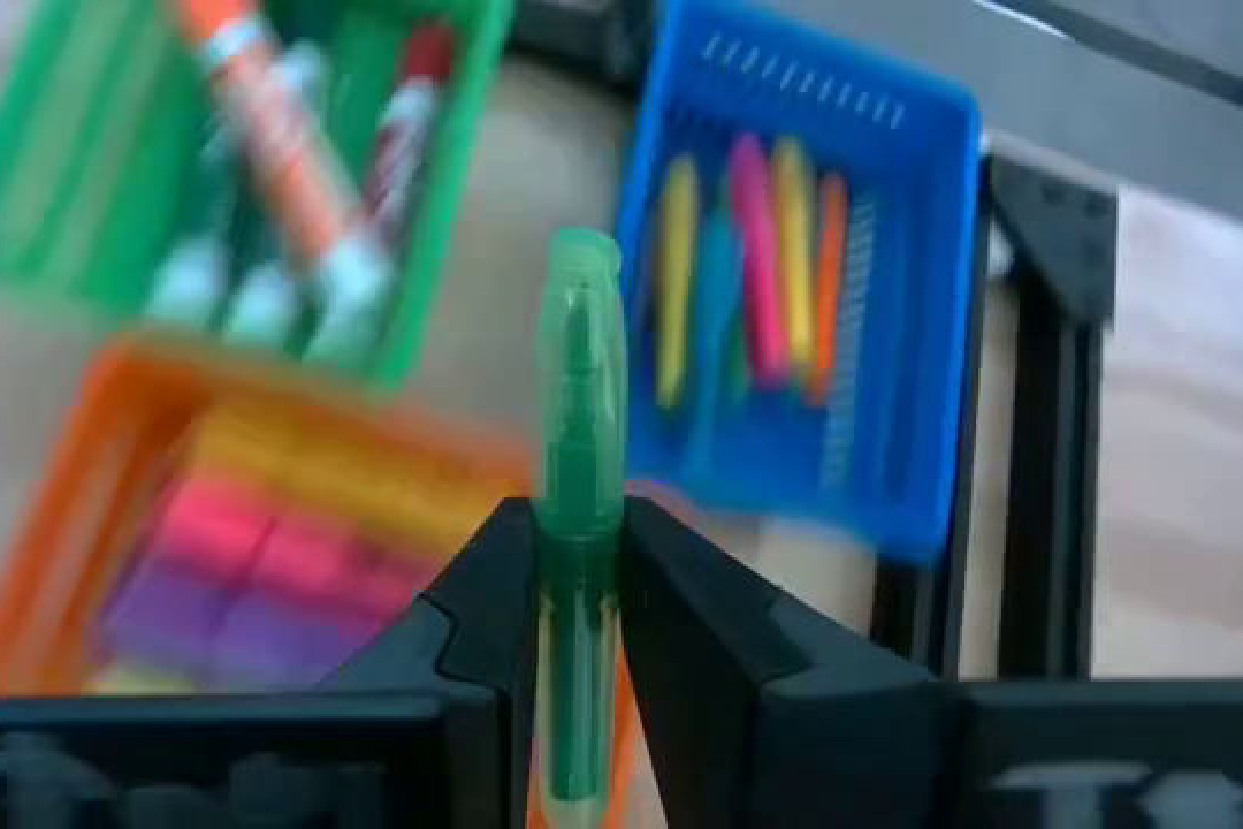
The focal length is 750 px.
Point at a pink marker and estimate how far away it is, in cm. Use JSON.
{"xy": [749, 185], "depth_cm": 26.4}
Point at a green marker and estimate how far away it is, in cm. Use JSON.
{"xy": [581, 325], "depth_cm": 9.2}
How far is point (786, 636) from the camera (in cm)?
6.7
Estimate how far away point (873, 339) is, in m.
0.259
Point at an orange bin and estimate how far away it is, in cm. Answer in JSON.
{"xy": [157, 381], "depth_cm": 18.2}
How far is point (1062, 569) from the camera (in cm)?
26.7
